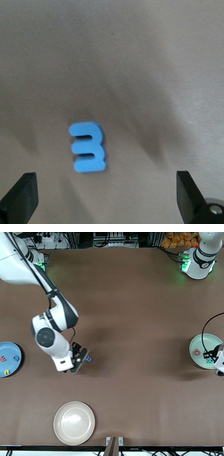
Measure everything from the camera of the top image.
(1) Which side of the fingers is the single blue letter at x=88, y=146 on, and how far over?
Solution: left 0.014 m
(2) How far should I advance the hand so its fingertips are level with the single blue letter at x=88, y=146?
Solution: approx. 0.013 m
